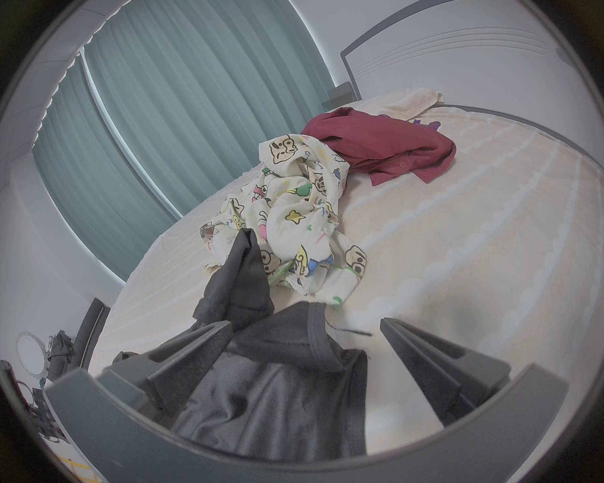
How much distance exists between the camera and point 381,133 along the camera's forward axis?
0.192 metres

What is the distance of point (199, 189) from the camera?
4.180 ft

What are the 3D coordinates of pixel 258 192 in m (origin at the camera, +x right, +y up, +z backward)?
(-0.070, 0.080, -0.256)

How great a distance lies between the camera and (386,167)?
0.252 m

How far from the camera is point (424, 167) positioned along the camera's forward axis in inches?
8.59

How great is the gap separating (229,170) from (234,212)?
1.246 meters

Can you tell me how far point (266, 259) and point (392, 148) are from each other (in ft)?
0.810

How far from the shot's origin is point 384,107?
1.383 ft

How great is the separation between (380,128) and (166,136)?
5.207 feet

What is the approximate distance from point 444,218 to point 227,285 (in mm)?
233

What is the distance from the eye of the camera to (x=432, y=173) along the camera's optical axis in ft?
0.668

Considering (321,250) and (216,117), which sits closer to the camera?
(321,250)

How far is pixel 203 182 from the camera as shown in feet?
4.095

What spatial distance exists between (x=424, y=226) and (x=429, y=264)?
5.3 cm

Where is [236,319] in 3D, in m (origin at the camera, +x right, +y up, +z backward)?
(-0.054, -0.064, -0.122)

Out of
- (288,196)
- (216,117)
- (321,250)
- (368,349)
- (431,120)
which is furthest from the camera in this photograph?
(216,117)

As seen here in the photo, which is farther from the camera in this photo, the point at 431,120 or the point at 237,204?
the point at 431,120

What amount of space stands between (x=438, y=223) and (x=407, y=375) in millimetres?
154

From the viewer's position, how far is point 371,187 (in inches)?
10.08

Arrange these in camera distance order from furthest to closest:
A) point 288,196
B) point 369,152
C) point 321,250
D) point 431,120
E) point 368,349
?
point 431,120 > point 369,152 > point 288,196 > point 321,250 > point 368,349

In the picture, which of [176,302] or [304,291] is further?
[176,302]

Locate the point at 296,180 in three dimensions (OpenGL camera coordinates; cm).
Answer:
(-0.6, 8.6, -22.0)

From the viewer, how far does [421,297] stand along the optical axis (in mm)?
111
